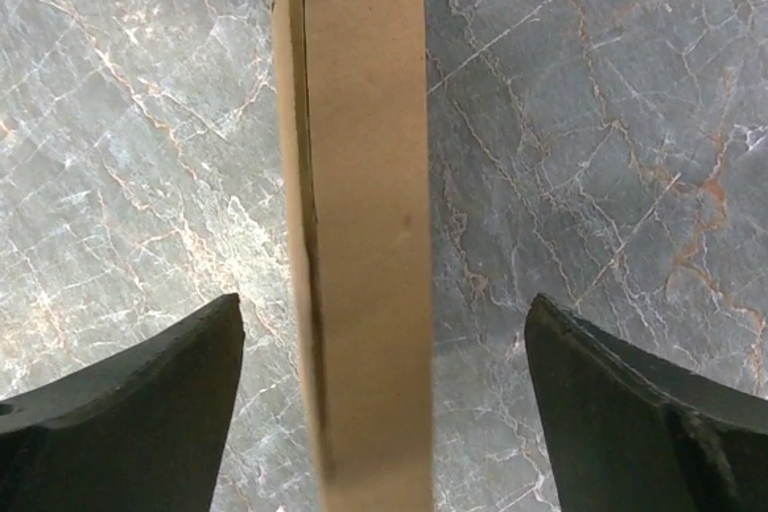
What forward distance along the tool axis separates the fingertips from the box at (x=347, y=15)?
0.015 m
